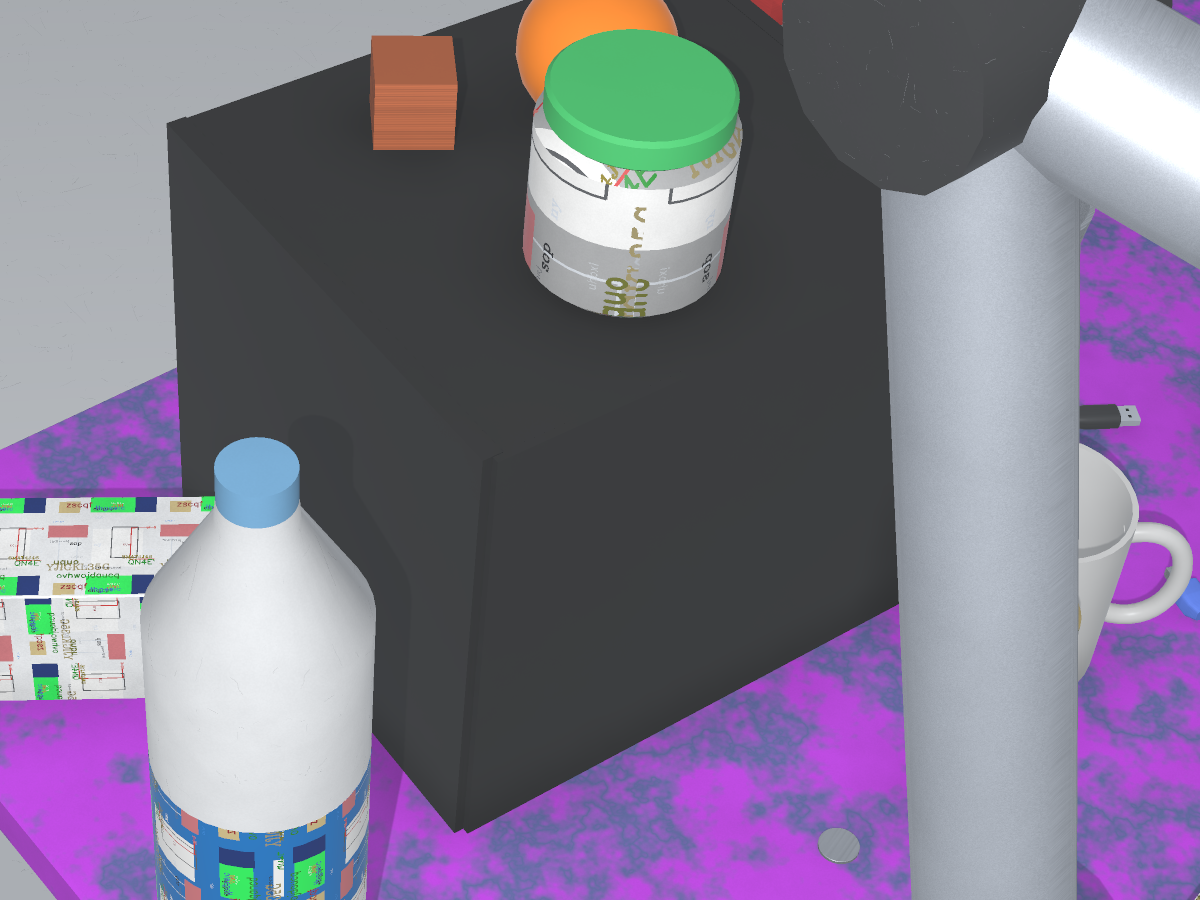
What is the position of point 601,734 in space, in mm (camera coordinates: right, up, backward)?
(1, -134, -1192)

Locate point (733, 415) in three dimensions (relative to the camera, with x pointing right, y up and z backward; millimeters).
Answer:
(57, 15, -1087)

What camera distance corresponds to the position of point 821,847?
118.2 cm

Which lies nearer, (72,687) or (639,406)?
(639,406)

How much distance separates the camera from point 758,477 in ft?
3.715

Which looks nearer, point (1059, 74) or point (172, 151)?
point (1059, 74)

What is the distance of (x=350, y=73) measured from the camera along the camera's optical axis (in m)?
1.173

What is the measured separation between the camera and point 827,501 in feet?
3.888

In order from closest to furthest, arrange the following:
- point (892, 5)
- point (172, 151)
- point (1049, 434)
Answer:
point (892, 5)
point (1049, 434)
point (172, 151)

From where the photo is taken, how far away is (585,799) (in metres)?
1.193

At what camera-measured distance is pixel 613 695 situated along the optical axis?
117.5cm

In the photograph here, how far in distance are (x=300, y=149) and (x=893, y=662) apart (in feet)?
1.299

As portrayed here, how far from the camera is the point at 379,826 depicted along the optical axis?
1.171m

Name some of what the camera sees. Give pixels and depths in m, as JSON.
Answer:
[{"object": "jar", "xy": [632, 173], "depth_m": 1.012}, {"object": "bottle", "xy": [259, 697], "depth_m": 0.919}]

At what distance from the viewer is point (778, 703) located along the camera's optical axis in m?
1.245

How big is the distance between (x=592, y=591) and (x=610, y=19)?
9.88 inches

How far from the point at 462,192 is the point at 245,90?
1.953m

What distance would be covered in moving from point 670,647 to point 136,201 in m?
1.799
